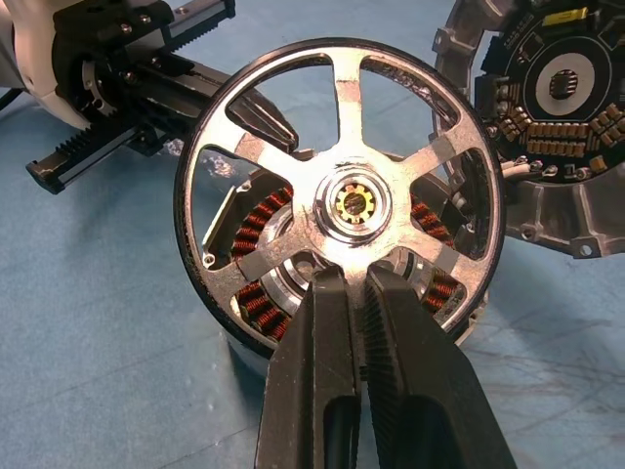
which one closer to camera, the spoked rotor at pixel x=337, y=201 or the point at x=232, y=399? the spoked rotor at pixel x=337, y=201
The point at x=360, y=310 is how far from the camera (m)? about 0.089 meters
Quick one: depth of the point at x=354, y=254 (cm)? about 9.5 centimeters
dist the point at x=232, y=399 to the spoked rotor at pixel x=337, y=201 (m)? about 0.084 meters
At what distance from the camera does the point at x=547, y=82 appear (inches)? about 4.6 inches
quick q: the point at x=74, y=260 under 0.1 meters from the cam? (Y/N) N
